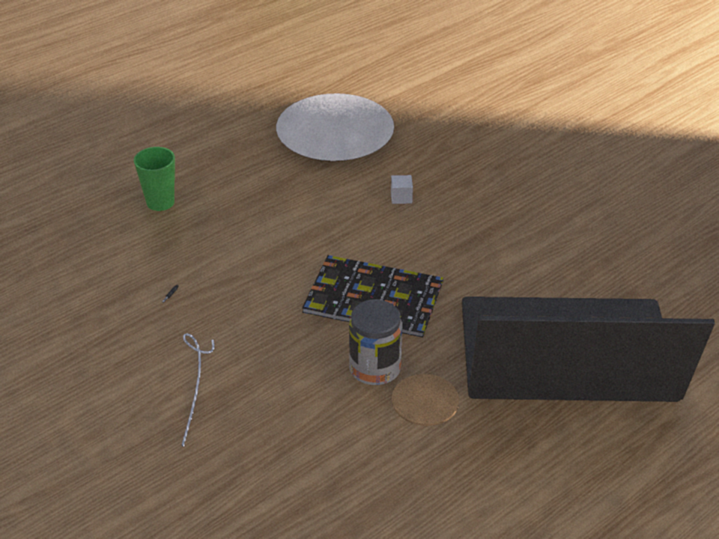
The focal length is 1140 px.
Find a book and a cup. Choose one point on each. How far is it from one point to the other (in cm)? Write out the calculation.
Book: pixel (373, 282), depth ≈ 186.1 cm
Cup: pixel (156, 177), depth ≈ 195.6 cm
Offset across the image ≈ 41.3 cm
Depth offset = 195.6 - 186.1 = 9.5 cm
Total distance = sqrt(offset across the image^2 + depth offset^2) = sqrt(41.3^2 + 9.5^2) = 42.4 cm
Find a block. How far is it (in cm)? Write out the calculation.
Location: (401, 189)
Edge pixels: (401, 175), (401, 203)
Apparent size = 203 - 175 = 28 px
Physical size ≈ 4.9 cm
Depth = focal length * physical size / apparent size = 1140 * 4.9 / 28 = 199.5 cm
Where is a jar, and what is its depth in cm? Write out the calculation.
Location: (375, 342)
Edge pixels: (375, 299), (375, 384)
Apparent size = 384 - 299 = 85 px
Physical size ≈ 12.7 cm
Depth = focal length * physical size / apparent size = 1140 * 12.7 / 85 = 170.3 cm
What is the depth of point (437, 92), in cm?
230.6
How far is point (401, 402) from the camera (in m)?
1.673
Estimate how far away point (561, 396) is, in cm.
167.1
